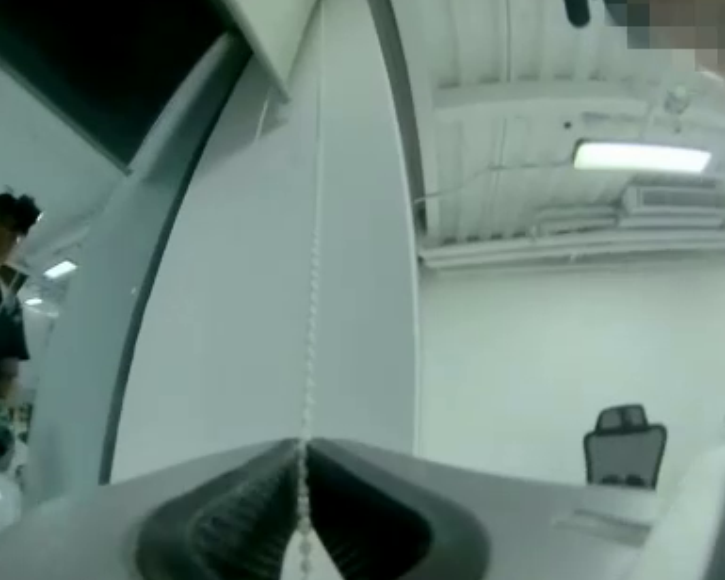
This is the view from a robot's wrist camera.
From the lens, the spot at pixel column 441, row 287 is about 2694 millimetres away.
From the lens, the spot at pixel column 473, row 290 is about 2626 millimetres away.
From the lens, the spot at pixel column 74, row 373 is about 308 millimetres away.
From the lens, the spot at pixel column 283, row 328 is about 261 millimetres away.
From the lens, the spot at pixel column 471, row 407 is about 2243 millimetres away.
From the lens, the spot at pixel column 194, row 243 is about 346 millimetres away.
